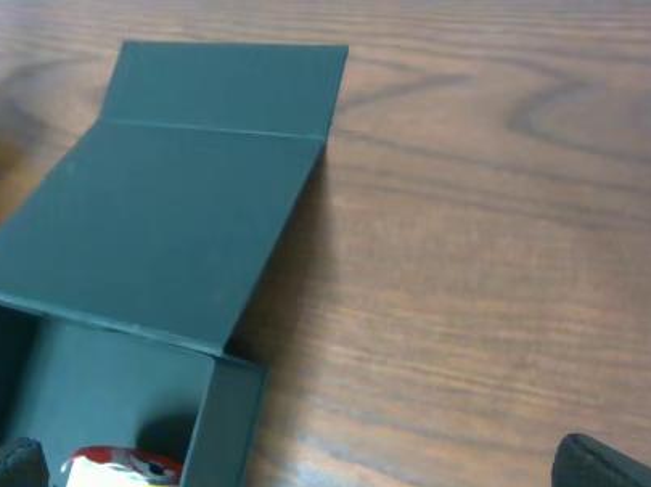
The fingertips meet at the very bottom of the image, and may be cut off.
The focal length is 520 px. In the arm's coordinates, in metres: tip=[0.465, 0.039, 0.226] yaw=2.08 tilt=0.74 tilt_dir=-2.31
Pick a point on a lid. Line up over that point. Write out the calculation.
Lid: pixel (131, 249)
Spot straight below the gripper: (401, 446)
Error right in the image ≈ -0.157 m
Error up in the image ≈ 0.117 m
Image right, in the arm's axes = (cos(yaw), sin(yaw)) = (cos(2.08), sin(2.08)) = (-0.487, 0.873)
Image up, in the arm's axes = (-sin(yaw), cos(yaw)) = (-0.873, -0.487)
Move = error right · image right + error up · image up = -0.157 · (-0.487, 0.873) + 0.117 · (-0.873, -0.487) = (-0.026, -0.194) m
New position = tip + move = (0.465, 0.039) + (-0.026, -0.194) = (0.439, -0.155) m
Distance to move = √((-0.026)² + (-0.194)²) = 0.196 m
Lined up to begin with (within 0.02 m)? 0.196 ≥ 0.02, so no
